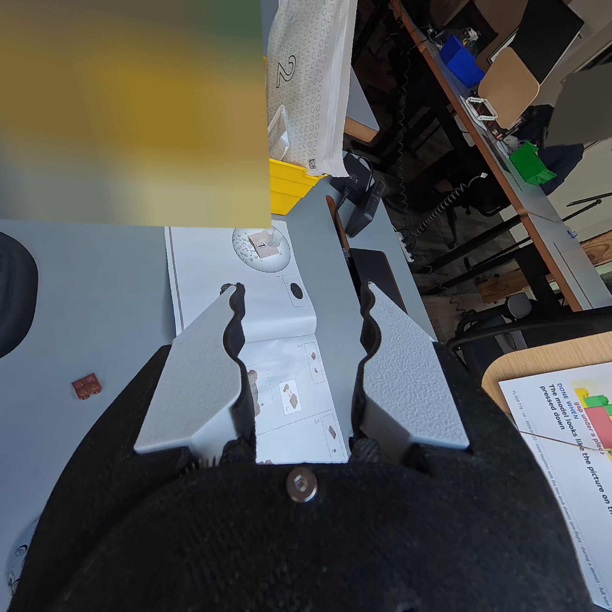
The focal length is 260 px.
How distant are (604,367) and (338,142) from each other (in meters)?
0.345

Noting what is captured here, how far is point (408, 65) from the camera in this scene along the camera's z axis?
69.59 inches

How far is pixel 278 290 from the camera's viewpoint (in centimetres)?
35.2

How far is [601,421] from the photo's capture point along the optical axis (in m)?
0.240

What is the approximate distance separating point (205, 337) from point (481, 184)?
180.0 cm

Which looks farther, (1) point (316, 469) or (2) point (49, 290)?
(2) point (49, 290)

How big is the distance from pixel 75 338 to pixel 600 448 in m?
0.491

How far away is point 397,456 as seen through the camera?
6.6cm

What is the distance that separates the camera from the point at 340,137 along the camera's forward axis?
277 mm

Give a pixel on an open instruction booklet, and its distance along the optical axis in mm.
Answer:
[278,331], 331 mm

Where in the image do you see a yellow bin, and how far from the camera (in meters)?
(288, 188), 0.355 meters

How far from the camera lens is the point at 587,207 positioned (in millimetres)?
1927

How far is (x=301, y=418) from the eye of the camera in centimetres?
30.7

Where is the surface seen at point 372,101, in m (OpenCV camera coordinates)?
(0.695, -2.146, 2.700)

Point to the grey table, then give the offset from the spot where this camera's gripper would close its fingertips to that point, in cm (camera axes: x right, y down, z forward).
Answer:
(99,298), offset (-20.0, 0.6, 9.8)

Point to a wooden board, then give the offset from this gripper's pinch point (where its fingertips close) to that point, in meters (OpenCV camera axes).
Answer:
(510, 372), offset (0.230, 0.087, 0.133)

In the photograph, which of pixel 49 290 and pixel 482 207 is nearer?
pixel 49 290

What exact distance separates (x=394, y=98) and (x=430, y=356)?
3.518 meters

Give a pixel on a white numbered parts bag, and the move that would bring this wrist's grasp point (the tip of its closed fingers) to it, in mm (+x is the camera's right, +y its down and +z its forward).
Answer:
[306,86], offset (2, -244, 148)

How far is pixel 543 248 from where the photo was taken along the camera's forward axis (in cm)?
118.1

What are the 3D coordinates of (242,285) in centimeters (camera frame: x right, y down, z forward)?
(-3.3, -1.1, 13.4)

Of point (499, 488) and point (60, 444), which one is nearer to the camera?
point (499, 488)
